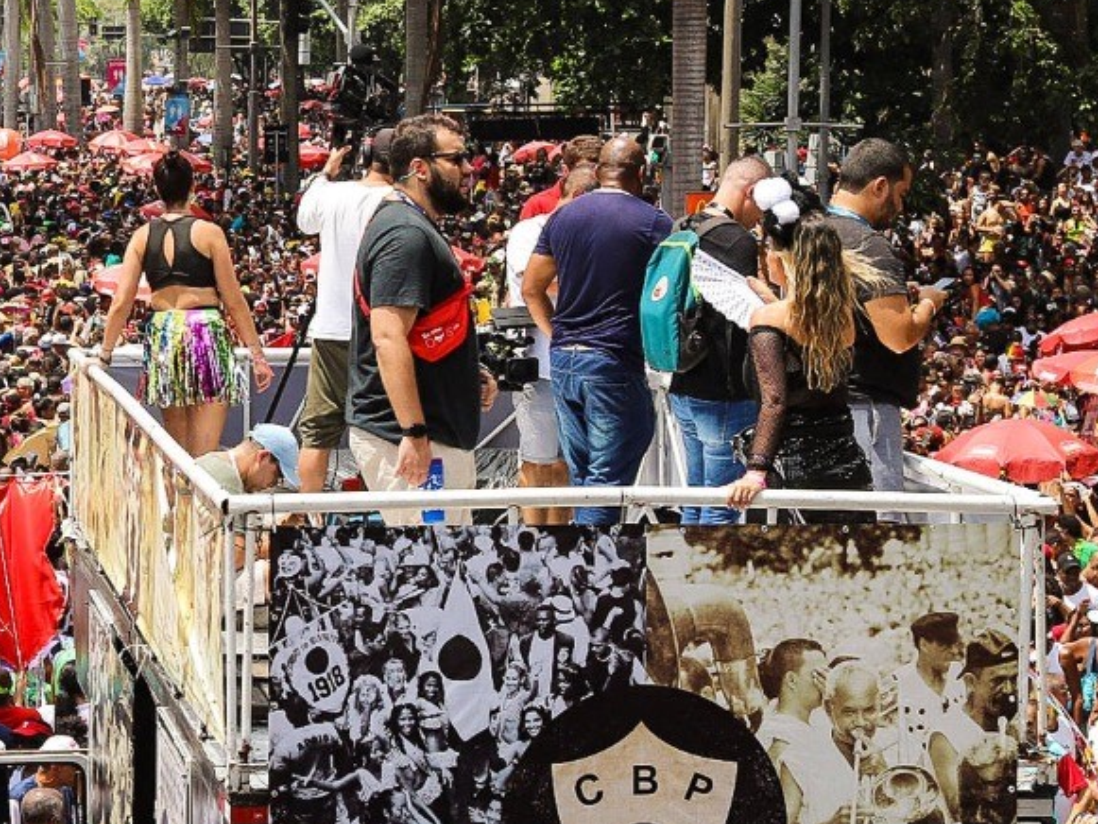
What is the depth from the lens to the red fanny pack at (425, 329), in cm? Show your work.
Edges: (359, 346), (472, 312)
Actual span parallel to the image plane: about 34.9 cm
Span in pixels = sqrt((472 - 359)^2 + (346 - 312)^2) = 118 px
Focal length: about 3360 px
Depth = focal length * actual span / span in pixels = 3360 * 34.9 / 118 = 993.8 cm
